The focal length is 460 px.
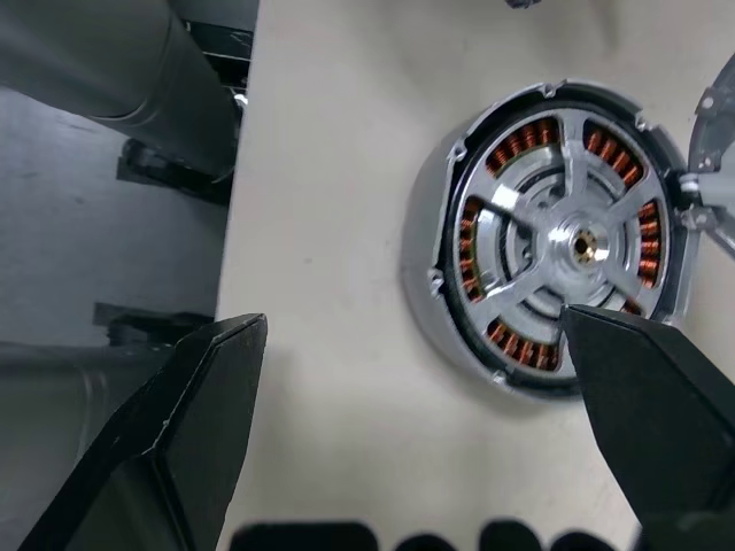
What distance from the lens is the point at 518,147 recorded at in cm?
13.4

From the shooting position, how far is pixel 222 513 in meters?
0.07

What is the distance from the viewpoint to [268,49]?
0.13 metres

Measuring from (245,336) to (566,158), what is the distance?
4.20 inches

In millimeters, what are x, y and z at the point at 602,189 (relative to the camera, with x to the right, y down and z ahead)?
(75, -26, 140)

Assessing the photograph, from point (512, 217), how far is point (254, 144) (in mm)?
78

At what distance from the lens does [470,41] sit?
145mm

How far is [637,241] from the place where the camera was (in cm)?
14.3

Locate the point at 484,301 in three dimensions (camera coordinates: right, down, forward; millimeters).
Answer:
(35, 8, 130)

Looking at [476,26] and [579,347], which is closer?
[579,347]

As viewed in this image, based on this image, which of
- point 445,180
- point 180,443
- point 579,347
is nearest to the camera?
point 180,443

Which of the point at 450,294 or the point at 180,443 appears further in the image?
the point at 450,294

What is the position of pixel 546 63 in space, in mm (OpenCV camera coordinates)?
(63, -71, 153)

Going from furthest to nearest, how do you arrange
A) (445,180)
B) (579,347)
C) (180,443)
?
(445,180)
(579,347)
(180,443)

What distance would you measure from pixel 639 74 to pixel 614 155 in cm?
4.8

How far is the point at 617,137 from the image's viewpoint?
0.14 meters

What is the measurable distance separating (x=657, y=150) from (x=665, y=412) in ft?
0.35

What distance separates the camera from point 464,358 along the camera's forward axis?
13.2cm

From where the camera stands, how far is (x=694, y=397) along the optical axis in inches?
2.51

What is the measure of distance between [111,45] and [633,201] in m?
0.26

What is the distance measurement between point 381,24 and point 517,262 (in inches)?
3.26

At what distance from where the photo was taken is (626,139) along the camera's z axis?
0.14 meters
